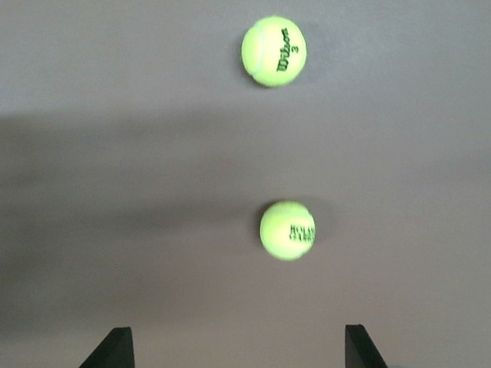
What move in the plane normal to the approach direction makes the tool tip face the tennis ball at (274, 46) head-on? I need it in cm. Answer in a sentence.
Correction is 2.4 cm right and 18.9 cm up.
How far should the end effector advance along its axis to be level with the tennis ball at (274, 46)? I need it in cm. Tell me briefly.
Looks like 21.4 cm.
